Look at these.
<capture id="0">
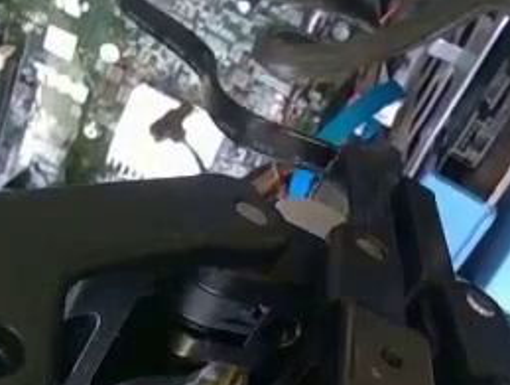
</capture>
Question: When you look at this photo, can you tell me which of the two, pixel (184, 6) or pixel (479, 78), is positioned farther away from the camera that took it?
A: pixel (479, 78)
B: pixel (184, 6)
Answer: B: pixel (184, 6)

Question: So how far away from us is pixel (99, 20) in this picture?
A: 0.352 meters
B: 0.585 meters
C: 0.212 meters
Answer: A: 0.352 meters

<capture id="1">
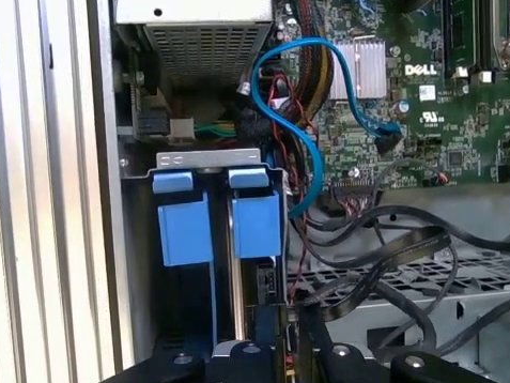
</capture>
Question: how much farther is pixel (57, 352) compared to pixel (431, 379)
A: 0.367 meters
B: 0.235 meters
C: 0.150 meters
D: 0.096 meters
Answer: B: 0.235 meters

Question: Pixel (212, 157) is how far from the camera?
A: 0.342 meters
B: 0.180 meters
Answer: B: 0.180 meters

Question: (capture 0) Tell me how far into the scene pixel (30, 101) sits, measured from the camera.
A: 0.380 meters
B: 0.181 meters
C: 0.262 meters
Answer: A: 0.380 meters

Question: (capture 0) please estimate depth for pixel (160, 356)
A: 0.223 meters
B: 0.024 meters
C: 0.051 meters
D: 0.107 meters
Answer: D: 0.107 meters

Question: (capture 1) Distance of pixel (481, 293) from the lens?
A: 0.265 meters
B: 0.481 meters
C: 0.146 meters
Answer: A: 0.265 meters

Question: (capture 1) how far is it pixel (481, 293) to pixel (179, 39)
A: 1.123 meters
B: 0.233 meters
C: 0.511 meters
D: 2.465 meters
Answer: B: 0.233 meters

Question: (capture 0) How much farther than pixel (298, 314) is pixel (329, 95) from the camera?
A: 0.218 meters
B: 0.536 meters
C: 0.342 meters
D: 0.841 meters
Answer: A: 0.218 meters

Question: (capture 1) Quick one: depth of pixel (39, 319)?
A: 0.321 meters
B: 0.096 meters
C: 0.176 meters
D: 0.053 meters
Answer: A: 0.321 meters

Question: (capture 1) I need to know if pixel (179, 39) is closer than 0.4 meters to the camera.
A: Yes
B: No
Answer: A: Yes

